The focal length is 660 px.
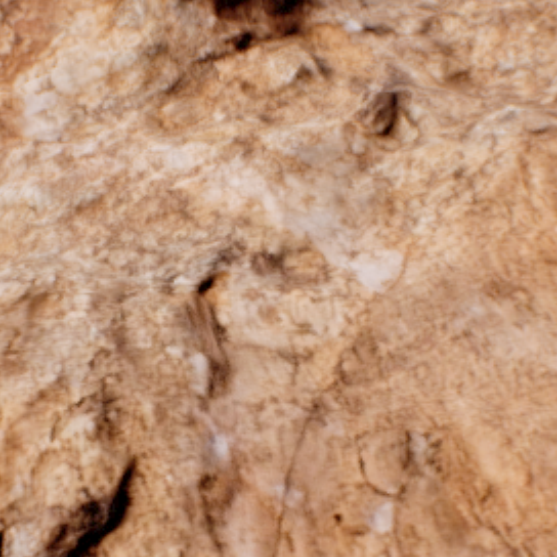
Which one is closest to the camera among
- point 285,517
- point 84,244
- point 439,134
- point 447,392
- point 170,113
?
point 285,517

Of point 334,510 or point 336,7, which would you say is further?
point 336,7

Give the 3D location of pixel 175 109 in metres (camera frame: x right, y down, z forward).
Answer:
(-3.54, -5.40, 22.88)

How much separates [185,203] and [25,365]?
685 cm

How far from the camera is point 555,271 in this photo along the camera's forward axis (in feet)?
50.3

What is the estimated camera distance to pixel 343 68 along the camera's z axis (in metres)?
24.1

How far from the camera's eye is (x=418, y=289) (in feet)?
50.8

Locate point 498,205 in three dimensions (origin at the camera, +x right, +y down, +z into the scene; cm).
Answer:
(510, -154, 1642)

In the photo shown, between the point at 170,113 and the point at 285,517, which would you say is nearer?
the point at 285,517

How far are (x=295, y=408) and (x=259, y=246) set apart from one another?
470 cm

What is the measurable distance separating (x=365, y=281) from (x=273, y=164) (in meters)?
4.81

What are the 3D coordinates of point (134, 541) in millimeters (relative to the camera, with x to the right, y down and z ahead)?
(-2658, 4837, 11219)

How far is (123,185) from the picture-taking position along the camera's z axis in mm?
19259

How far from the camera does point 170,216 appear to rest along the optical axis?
17967 millimetres

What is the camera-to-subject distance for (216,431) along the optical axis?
1259 centimetres

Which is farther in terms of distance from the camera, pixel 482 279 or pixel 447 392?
pixel 482 279

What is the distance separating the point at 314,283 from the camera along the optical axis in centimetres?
1590

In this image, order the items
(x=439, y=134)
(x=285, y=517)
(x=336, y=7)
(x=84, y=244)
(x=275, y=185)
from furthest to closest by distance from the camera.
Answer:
(x=336, y=7) > (x=439, y=134) > (x=275, y=185) > (x=84, y=244) > (x=285, y=517)

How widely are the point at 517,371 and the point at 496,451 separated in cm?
196

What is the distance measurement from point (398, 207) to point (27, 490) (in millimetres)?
11291

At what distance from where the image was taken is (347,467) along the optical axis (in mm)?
13006

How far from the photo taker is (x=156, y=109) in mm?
22877

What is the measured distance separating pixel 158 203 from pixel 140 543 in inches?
389
